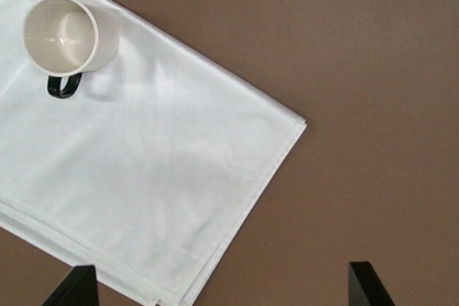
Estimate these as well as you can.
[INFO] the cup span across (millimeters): 104
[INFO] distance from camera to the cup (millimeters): 577
